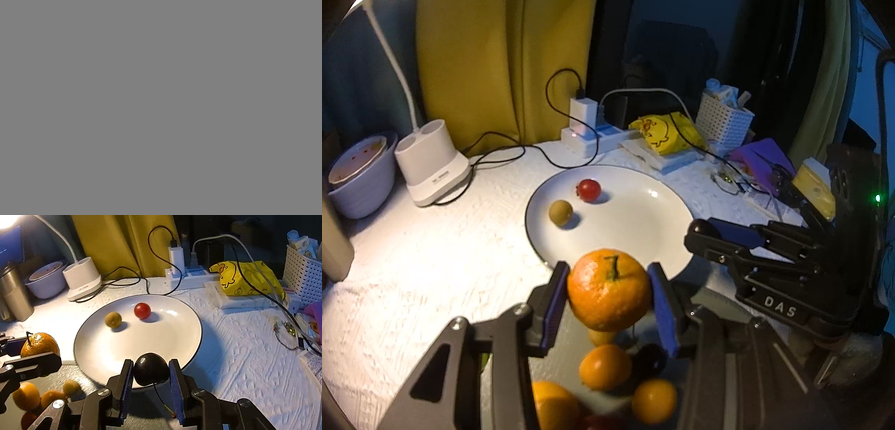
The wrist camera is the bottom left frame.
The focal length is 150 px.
the small green fruit at 113,319 grip opening (millimetres) = 28
the red tomato at 142,311 grip opening (millimetres) = 29
lens-to-white plate at 177,340 distance (millimetres) = 208
the white plate at 177,340 → the small green fruit at 113,319 length (millimetres) = 104
farther item, the dark round fruit at 151,369 vs the red tomato at 142,311 = red tomato
distance between the dark round fruit at 151,369 and the red tomato at 142,311 (millimetres) = 143
